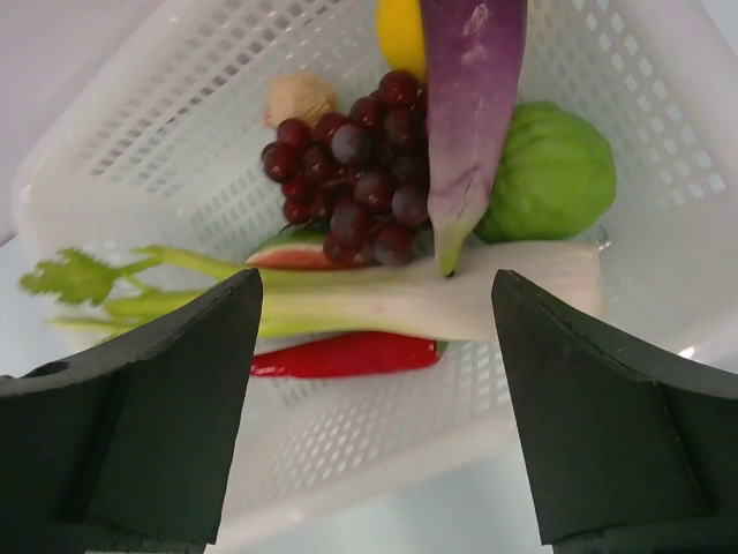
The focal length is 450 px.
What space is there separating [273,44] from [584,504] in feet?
0.907

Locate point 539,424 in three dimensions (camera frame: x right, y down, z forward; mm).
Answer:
(40, 34, 110)

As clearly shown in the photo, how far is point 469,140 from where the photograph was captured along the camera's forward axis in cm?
18.9

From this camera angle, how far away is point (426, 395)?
0.256m

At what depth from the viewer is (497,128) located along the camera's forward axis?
189 mm

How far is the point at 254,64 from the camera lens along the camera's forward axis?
271mm

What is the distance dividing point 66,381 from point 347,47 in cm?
27.9

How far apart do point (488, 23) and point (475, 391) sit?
6.53 inches

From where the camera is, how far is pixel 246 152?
1.086 feet

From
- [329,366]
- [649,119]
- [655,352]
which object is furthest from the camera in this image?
[329,366]

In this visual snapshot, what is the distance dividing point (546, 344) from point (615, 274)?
0.163 meters

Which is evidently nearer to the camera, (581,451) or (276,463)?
(581,451)

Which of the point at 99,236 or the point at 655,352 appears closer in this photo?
the point at 655,352

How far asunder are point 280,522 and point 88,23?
32.5cm

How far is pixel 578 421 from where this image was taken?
0.089 meters

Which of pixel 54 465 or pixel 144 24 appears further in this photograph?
pixel 144 24

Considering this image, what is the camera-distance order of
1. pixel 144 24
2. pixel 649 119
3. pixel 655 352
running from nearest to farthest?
pixel 655 352, pixel 649 119, pixel 144 24

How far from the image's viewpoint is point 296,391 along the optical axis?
34.0 centimetres

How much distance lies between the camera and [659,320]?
0.197 meters

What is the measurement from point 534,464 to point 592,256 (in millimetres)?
123

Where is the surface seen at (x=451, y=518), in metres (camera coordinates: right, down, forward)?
(0.048, 0.152, 0.292)

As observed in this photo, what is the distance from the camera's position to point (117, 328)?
0.964ft

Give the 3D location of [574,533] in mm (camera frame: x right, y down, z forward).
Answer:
(42, 52, 94)
